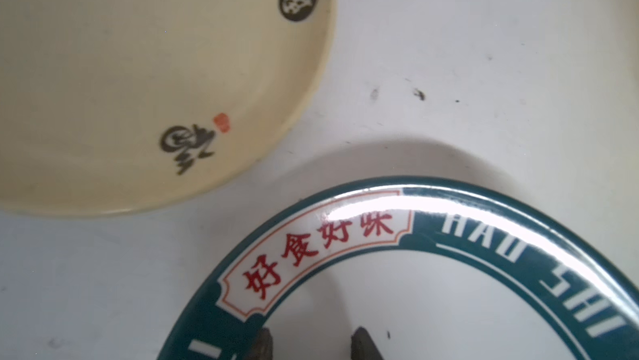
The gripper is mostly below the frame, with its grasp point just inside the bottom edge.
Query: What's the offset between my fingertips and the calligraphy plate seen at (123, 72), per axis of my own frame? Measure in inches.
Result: Left: 2.5 inches, up: 3.1 inches and forward: 1.4 inches
